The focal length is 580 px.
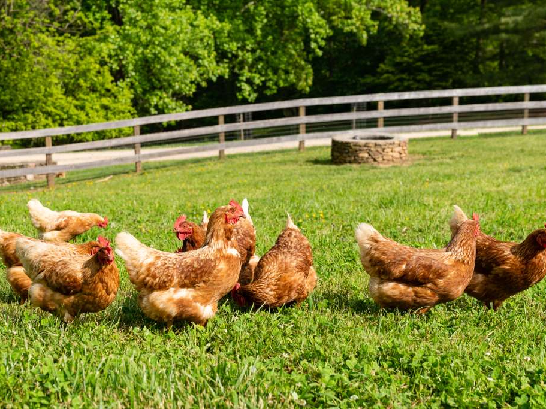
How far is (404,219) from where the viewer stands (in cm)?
773

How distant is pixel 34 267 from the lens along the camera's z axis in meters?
4.68

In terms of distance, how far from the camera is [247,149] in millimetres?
21539

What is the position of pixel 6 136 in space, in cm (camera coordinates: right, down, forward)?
(-654, -166, 1442)

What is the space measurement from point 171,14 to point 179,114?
7.09 meters

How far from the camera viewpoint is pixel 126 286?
5.70 meters

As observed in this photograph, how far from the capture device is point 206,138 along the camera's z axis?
84.8 ft

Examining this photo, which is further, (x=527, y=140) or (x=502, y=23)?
(x=502, y=23)

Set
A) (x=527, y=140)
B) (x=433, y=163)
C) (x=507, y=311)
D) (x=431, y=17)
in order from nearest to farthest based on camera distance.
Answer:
(x=507, y=311) → (x=433, y=163) → (x=527, y=140) → (x=431, y=17)

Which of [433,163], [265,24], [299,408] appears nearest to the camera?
[299,408]

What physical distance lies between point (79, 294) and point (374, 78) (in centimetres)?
2974

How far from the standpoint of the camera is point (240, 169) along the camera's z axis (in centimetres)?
1513

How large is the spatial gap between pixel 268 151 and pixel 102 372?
1575cm

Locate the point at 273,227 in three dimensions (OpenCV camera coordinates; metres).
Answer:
(0.00, 0.30, 7.65)

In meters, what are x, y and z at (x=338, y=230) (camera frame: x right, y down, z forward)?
(0.84, 0.34, 7.45)

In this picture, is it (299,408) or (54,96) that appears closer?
(299,408)

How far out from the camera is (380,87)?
33.4m

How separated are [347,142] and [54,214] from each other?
9137 mm

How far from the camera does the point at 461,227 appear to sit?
496 cm

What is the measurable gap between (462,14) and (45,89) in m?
23.4

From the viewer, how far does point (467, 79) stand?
1181 inches

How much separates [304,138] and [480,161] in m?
5.98

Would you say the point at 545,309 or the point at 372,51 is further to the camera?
the point at 372,51
